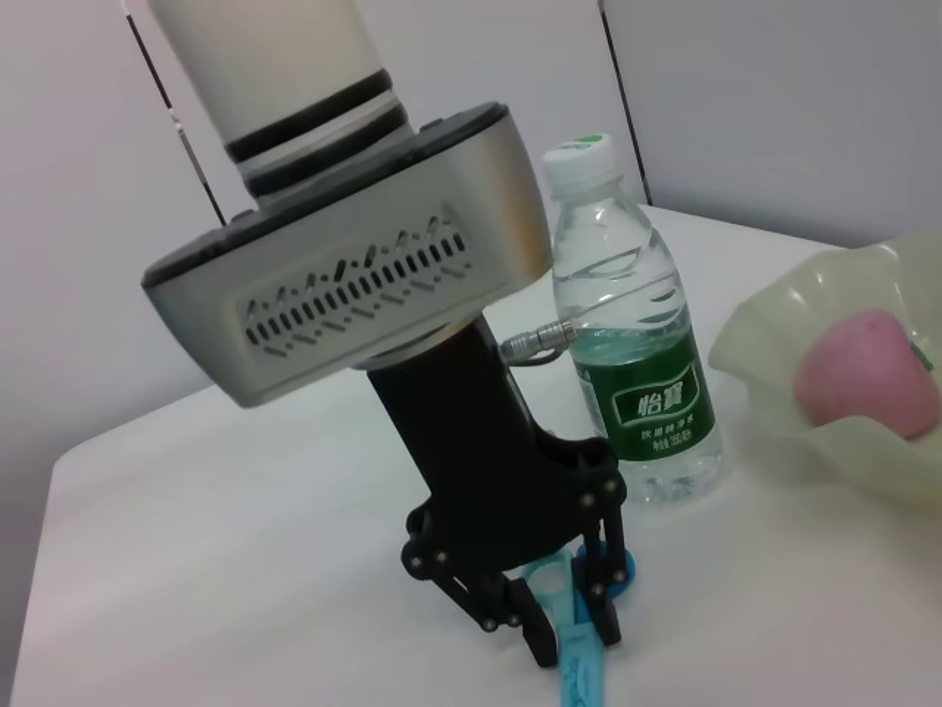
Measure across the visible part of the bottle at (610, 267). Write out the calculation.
Physical size ≈ 18.1 cm
Endpoints: (578, 138), (669, 503)
Size in pixels = √((669 − 578)² + (503 − 138)²) = 376 px
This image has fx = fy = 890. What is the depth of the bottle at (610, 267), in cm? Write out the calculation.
Distance from the camera = focal length × physical size / size in pixels = 890 × 18.1 / 376 = 42.8 cm
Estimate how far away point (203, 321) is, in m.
0.247
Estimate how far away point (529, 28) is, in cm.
83.6
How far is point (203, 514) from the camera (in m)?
0.594
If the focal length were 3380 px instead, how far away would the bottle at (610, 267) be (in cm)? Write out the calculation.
Distance from the camera = focal length × physical size / size in pixels = 3380 × 18.1 / 376 = 162.7 cm
